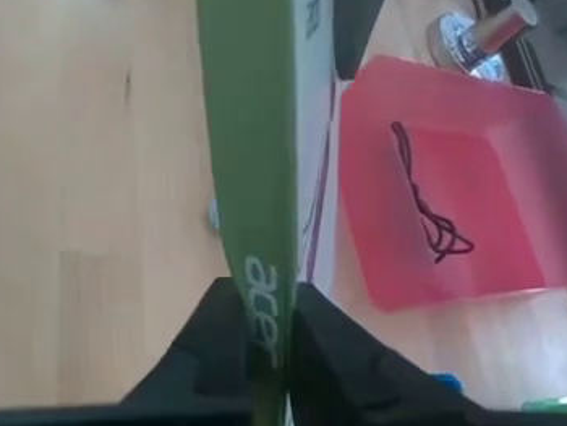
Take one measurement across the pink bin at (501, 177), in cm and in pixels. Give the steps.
True size ≈ 18.9 cm
Opposite edges: (465, 77), (492, 294)
Size in the image = √((492 - 465)² + (294 - 77)²) = 219 px
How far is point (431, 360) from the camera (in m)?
0.395
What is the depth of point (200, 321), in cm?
8.3
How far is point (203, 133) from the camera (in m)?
0.369
